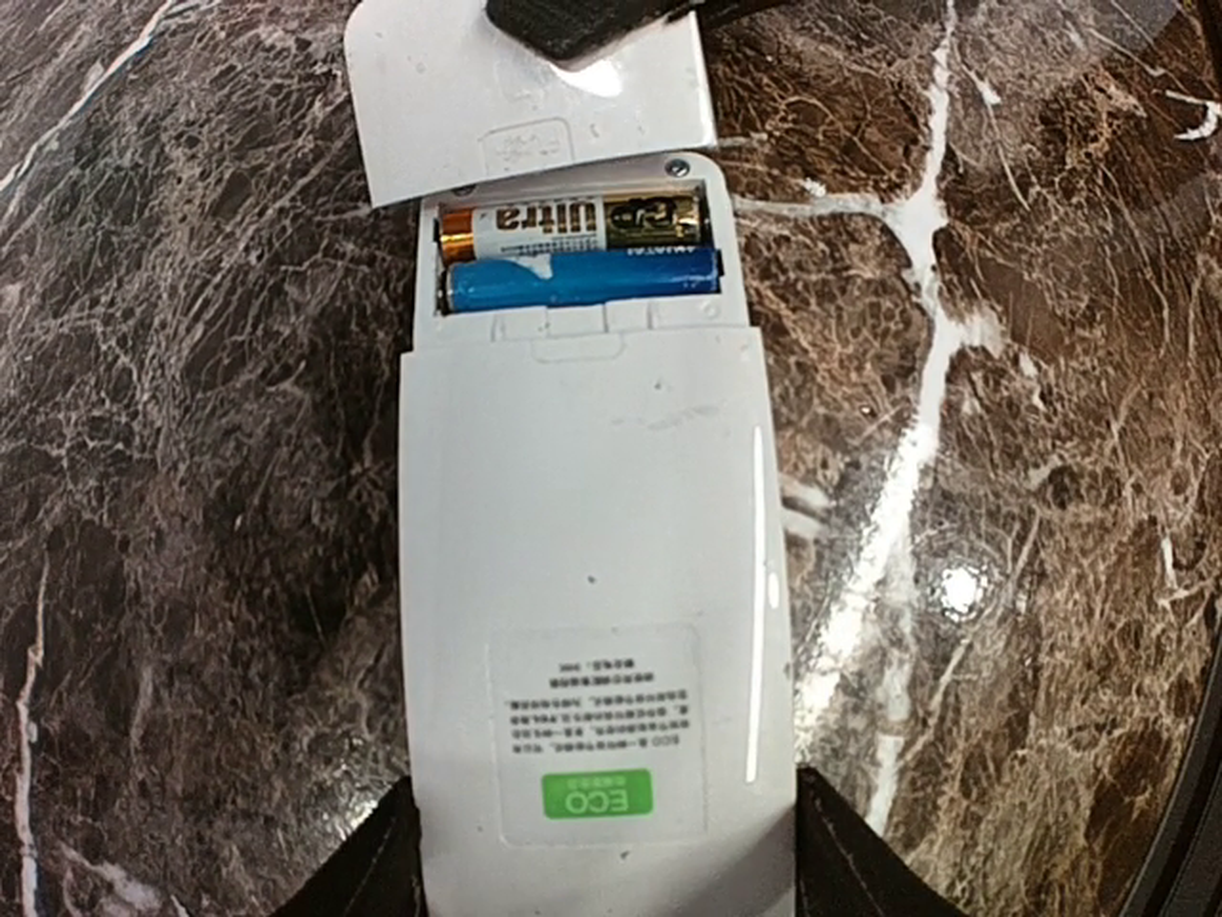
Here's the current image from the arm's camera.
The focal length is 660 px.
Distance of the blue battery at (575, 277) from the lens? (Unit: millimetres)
99

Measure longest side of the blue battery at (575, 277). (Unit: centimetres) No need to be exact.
4

